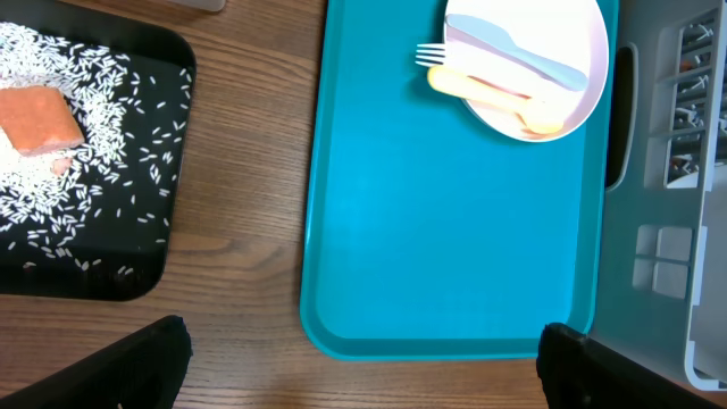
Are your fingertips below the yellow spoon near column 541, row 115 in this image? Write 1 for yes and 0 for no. 1
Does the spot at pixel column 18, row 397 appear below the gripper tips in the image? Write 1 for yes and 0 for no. 1
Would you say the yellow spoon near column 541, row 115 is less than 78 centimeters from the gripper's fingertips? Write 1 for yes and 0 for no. 1
